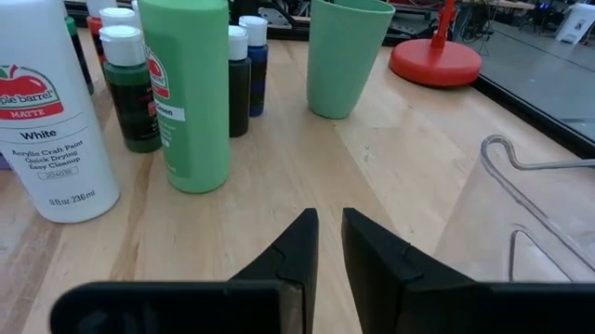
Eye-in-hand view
**quick one: x, y, z of the green cup from the camera in inches? axes x forward, y left, z up.**
[11.8, -1.9, 4.4]

